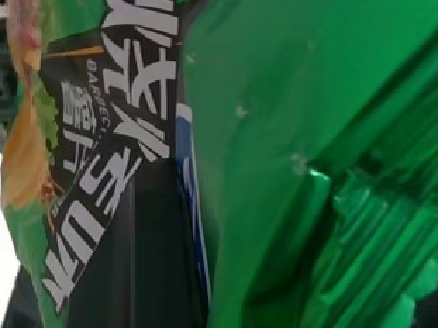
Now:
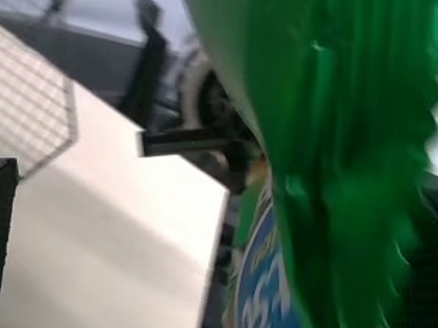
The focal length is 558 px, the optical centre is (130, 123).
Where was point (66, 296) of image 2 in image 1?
out of view
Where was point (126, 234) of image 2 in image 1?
out of view
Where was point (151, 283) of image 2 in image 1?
out of view
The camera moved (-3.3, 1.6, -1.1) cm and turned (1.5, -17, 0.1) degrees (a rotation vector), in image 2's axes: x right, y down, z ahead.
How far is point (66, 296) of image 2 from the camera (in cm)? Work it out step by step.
Match in image 1: out of view, so can't triangulate
Estimated depth: about 42.3 cm
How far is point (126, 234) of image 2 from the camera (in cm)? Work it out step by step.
Match in image 1: out of view, so can't triangulate
Estimated depth: about 55.3 cm
